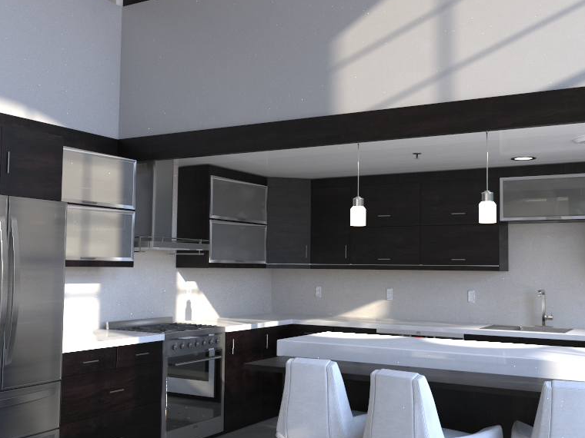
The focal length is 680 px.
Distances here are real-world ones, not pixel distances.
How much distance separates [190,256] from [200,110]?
1.48m

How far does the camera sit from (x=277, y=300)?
292 inches

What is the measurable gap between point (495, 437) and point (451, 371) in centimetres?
48

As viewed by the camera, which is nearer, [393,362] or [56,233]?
[393,362]

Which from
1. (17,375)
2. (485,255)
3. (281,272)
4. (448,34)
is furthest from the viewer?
(281,272)

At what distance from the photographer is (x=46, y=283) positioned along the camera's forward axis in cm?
411

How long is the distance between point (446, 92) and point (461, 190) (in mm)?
2092

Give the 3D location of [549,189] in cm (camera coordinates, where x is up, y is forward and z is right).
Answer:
(25, 569, 217)

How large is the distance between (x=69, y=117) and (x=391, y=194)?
2.95m

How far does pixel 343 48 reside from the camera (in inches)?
179

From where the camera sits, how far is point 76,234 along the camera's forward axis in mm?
4734

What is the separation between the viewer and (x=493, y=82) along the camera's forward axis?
158 inches

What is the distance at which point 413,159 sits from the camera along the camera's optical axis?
5.61 meters

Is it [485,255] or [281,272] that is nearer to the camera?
[485,255]

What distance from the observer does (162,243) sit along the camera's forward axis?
524 centimetres

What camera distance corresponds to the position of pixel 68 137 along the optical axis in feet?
16.7

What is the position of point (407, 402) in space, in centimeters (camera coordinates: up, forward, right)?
(-76, 282, 48)

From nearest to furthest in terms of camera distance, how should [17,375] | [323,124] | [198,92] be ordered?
[17,375] < [323,124] < [198,92]

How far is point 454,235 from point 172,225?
249 centimetres

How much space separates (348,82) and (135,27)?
204 cm

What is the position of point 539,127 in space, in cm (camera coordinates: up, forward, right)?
(58, 427, 156)

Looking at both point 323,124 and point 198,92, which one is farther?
point 198,92

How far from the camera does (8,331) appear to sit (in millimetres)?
3869
